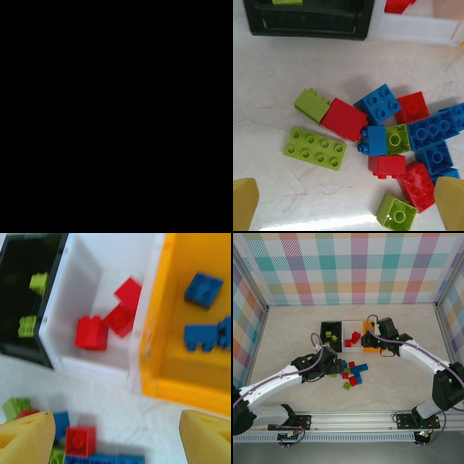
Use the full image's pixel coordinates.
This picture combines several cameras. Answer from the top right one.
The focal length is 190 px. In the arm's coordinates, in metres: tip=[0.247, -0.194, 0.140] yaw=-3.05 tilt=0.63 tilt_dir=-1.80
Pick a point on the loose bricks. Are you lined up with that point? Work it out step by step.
Loose bricks: at (378, 139)
Spot straight below the gripper: (321, 163)
Error right in the picture ≈ 0.057 m
Error up in the picture ≈ 0.024 m
Picture right, in the arm's axes = (cos(yaw), sin(yaw)) = (cos(-3.05), sin(-3.05)) = (-0.996, -0.091)
Picture up, in the arm's axes = (-sin(yaw), cos(yaw)) = (0.091, -0.996)
Move = error right × picture right + error up × picture up = 0.057 × (-0.996, -0.091) + 0.024 × (0.091, -0.996) = (-0.055, -0.029) m
New position = tip + move = (0.247, -0.194) + (-0.055, -0.029) = (0.192, -0.223) m
Length of the move = √((-0.055)² + (-0.029)²) = 0.062 m
Lined up (within 0.02 m)? 0.062 ≥ 0.02, so no
